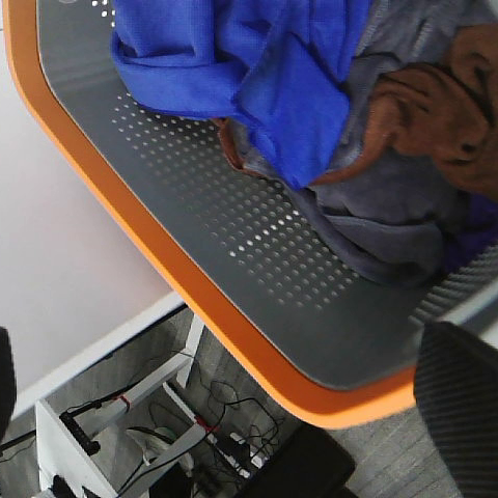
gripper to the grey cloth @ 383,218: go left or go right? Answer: right
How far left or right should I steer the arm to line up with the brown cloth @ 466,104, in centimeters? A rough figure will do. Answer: right: 16 cm
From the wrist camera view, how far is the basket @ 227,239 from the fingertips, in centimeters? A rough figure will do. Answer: 29 cm
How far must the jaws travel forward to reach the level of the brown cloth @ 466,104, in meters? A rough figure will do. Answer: 0.23 m
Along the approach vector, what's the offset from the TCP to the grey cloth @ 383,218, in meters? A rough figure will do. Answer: 0.25 m
